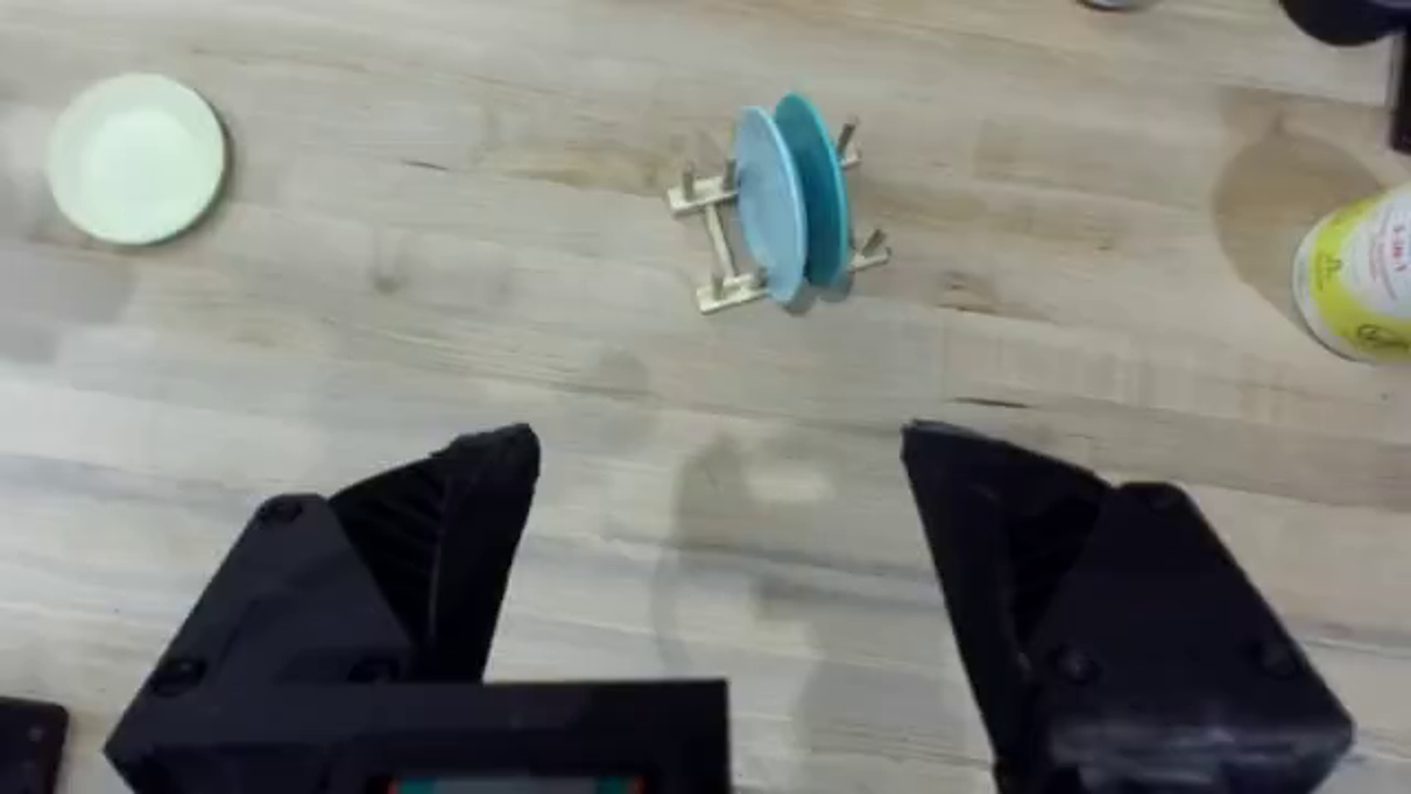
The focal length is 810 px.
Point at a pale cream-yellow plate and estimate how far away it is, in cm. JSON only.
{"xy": [139, 155], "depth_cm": 53.5}
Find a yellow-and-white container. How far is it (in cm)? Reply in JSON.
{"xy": [1356, 272], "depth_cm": 47.9}
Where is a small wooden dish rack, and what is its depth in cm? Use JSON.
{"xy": [717, 245], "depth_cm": 52.5}
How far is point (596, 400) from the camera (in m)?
0.525
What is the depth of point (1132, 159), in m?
0.542
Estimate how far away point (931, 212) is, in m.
0.538
